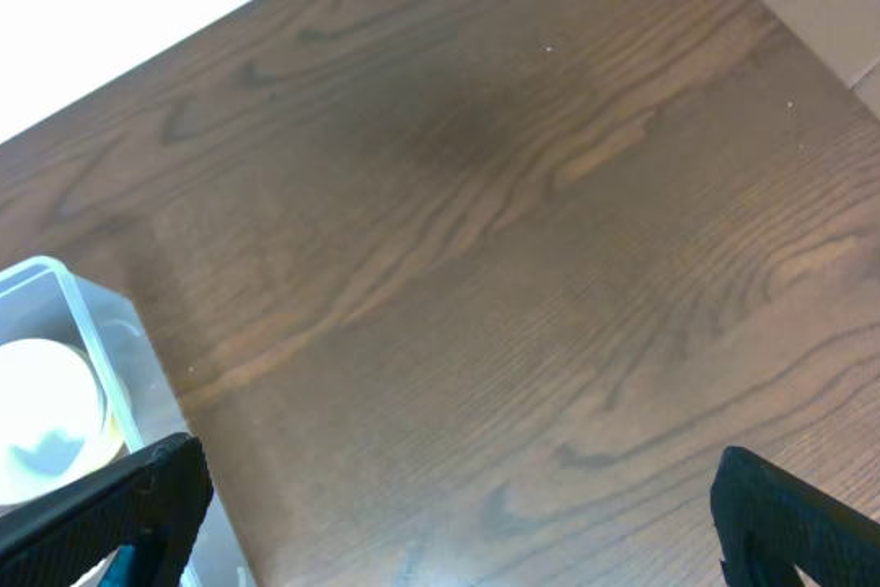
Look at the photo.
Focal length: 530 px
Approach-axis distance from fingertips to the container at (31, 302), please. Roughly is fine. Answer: 0.29 metres
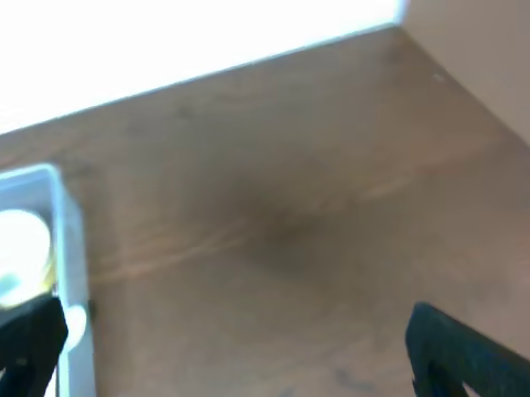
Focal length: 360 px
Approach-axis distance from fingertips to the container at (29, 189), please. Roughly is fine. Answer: 0.34 metres
